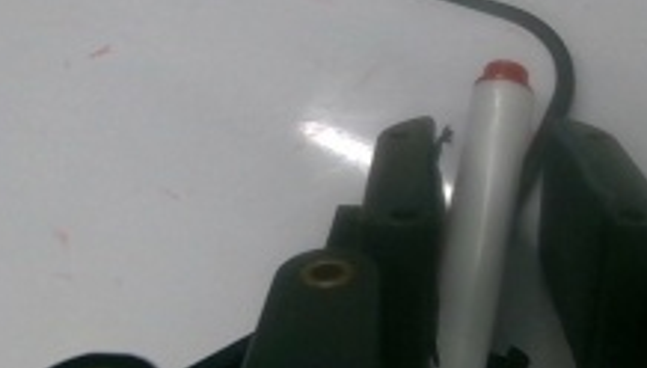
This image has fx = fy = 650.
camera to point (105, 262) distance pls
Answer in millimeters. Its depth is about 126 mm.
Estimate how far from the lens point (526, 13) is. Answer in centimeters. Its depth is about 13.1 cm.
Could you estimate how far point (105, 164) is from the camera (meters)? Looks like 0.137 m.
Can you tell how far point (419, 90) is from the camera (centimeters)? That's 12.7 cm.
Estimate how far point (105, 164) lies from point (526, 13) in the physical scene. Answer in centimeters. Approximately 9.1 cm.
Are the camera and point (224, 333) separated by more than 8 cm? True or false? True
